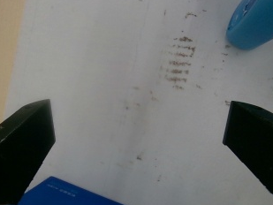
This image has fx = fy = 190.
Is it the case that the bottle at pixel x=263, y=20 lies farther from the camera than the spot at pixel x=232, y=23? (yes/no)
no
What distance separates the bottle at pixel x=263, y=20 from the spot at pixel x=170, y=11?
122 mm
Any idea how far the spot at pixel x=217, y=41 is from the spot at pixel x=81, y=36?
194 mm
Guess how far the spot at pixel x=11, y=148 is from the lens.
65 mm
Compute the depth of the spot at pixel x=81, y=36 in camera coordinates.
288 mm
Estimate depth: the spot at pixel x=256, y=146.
80 mm
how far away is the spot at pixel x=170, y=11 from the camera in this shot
270 mm
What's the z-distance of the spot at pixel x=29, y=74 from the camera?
303 mm
